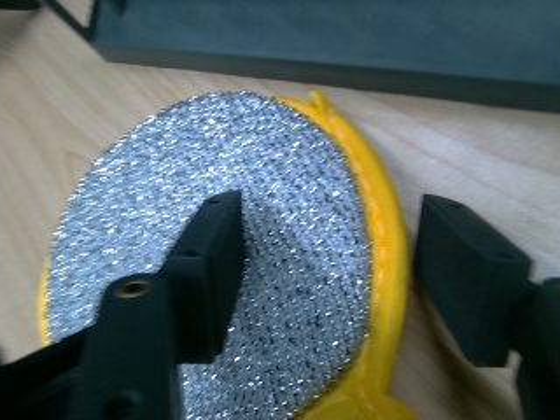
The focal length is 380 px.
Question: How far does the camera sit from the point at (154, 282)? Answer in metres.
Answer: 0.068 metres

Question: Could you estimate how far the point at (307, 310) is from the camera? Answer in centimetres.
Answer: 9.4 centimetres

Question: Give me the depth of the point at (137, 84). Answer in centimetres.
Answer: 18.8 centimetres

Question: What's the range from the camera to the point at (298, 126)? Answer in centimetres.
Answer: 10.7 centimetres

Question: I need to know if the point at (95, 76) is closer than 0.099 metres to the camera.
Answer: Nope

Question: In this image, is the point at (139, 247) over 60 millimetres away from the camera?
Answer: Yep

